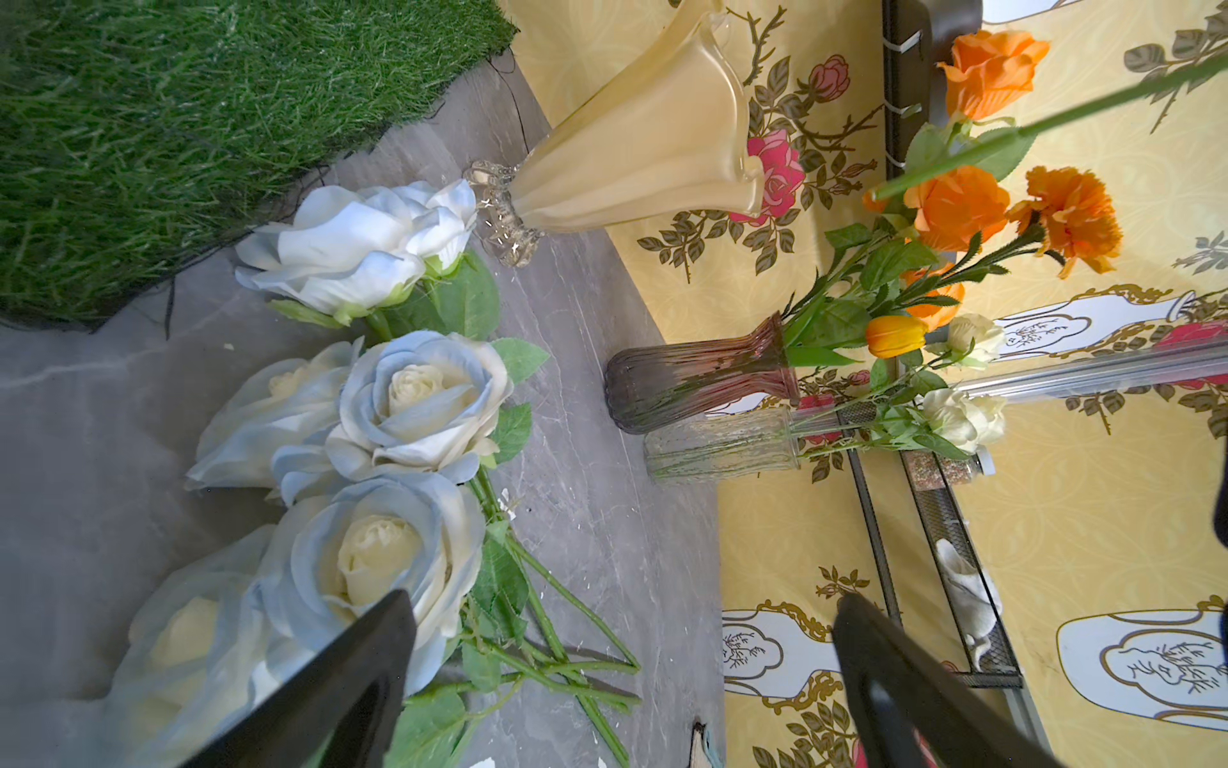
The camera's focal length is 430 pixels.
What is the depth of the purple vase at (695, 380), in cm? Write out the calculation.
Actual size ≈ 21.1 cm
Endpoints: (606, 402), (786, 359)
Apparent size = √((786 - 606)² + (402 - 359)²) = 185 px
Depth = focal length × actual size / apparent size = 430 × 21.1 / 185 = 49.0 cm
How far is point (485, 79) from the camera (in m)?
0.430
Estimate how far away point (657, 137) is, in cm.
29.2
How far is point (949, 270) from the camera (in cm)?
34.2
